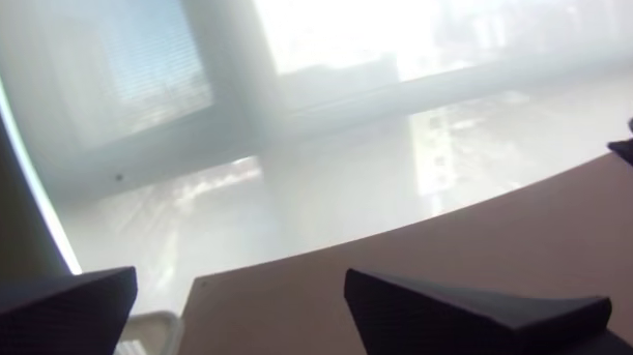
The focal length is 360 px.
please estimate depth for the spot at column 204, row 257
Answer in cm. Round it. 73 cm
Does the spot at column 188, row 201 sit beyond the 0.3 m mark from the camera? yes
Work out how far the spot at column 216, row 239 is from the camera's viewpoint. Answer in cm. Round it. 72 cm
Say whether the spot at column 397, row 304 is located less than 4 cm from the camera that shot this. no
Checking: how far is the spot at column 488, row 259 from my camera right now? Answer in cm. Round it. 45 cm
